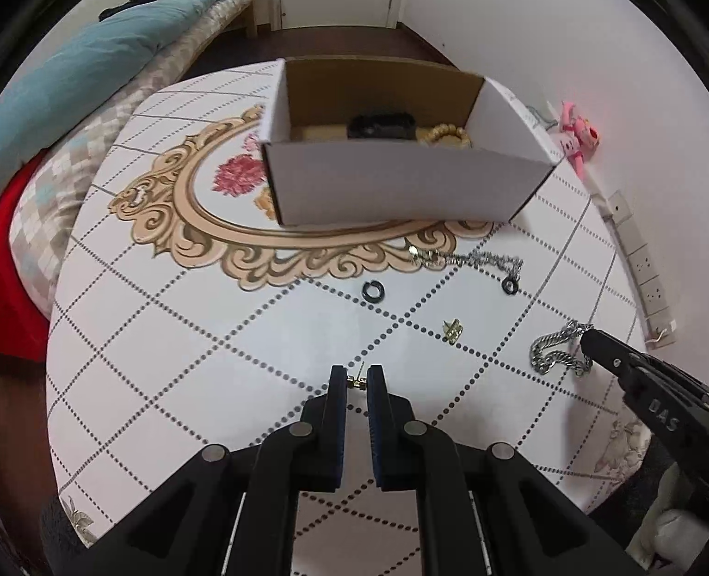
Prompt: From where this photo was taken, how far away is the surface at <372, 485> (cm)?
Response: 12.7 centimetres.

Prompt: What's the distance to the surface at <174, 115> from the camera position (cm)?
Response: 23.5 centimetres.

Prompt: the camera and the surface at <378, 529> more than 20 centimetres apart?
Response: No.

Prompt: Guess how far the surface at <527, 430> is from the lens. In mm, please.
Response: 143 millimetres.

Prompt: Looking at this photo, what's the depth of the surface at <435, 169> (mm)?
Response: 146 millimetres.

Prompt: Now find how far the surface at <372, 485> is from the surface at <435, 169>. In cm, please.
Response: 17.9 centimetres.

